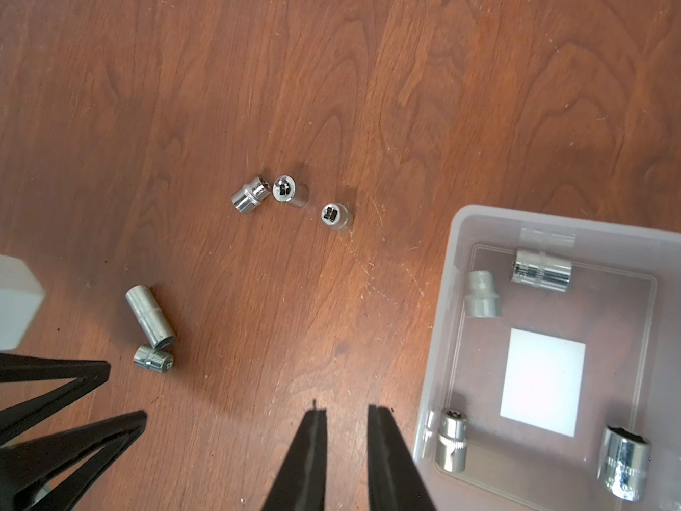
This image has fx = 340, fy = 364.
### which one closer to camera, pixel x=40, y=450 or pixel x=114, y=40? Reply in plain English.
Closer: pixel x=40, y=450

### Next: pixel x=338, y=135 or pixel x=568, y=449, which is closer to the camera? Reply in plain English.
Pixel x=568, y=449 is nearer the lens.

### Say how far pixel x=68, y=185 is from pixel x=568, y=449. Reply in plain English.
My estimate is 16.9 inches.

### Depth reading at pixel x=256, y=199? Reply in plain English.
The camera is 9.4 inches from pixel x=256, y=199.

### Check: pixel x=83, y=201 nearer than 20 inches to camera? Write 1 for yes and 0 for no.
1

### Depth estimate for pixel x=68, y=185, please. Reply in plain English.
12.8 inches or so.

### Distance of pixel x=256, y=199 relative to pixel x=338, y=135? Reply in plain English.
Around 2.8 inches, point to point.

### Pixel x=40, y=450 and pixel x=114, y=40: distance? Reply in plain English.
My estimate is 12.4 inches.

